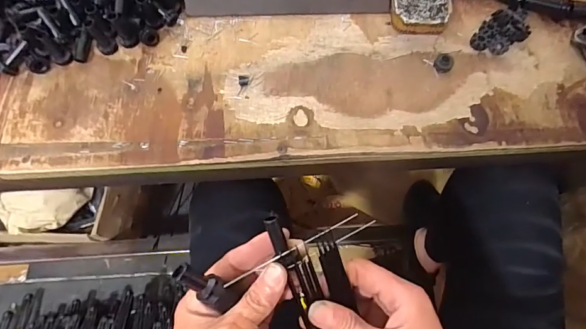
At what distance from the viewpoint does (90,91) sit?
0.393 metres

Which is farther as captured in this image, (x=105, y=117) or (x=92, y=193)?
(x=92, y=193)

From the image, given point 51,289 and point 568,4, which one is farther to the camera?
point 51,289

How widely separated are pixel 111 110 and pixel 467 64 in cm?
35.8

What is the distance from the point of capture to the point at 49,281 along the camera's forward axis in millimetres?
1058

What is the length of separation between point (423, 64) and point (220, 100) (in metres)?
0.210

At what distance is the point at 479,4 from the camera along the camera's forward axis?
39.7 cm

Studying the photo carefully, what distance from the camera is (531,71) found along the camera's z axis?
367 mm

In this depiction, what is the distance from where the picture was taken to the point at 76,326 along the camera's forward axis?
919 millimetres

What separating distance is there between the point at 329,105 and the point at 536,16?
0.251 metres

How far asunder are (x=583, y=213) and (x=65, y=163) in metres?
0.583

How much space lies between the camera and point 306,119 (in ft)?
1.213

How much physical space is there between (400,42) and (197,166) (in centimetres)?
24.3

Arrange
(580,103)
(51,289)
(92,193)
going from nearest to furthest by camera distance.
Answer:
(580,103) → (92,193) → (51,289)

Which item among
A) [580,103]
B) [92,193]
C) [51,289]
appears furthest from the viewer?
[51,289]

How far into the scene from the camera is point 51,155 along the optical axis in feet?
1.223

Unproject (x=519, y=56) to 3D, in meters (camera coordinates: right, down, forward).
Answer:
(0.237, -0.113, 0.375)

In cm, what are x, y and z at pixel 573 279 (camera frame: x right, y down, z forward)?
(35.3, 14.4, 44.9)

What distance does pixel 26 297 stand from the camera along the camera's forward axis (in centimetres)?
102.0

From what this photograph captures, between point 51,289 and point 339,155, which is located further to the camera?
point 51,289

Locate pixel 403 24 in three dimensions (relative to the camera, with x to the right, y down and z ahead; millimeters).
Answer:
(114, -145, 379)

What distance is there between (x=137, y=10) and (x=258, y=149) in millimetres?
192

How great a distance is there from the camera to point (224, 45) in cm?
40.4
